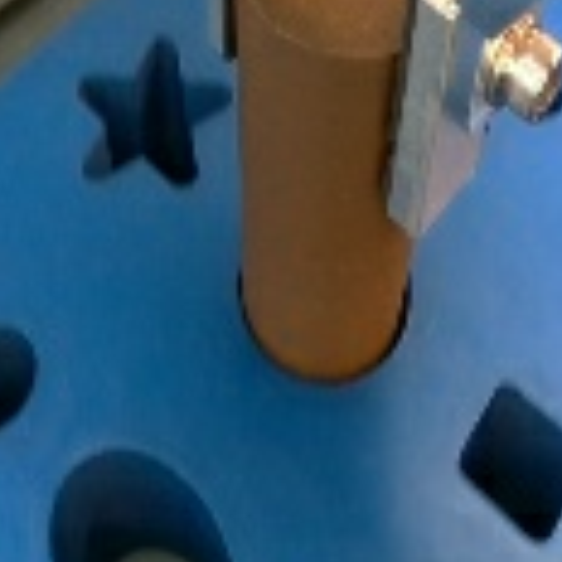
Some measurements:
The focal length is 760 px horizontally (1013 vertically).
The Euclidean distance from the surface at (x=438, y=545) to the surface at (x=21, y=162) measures 0.134m.
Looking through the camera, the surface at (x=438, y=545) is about 0.164m away.
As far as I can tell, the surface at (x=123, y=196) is 0.205m from the camera.
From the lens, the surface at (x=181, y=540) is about 0.201m away.
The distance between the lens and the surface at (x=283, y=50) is 0.129m.
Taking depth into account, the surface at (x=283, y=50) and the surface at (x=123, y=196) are 0.088m apart.
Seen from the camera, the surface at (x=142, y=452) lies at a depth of 0.174m.
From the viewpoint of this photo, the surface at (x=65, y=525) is 0.176m away.
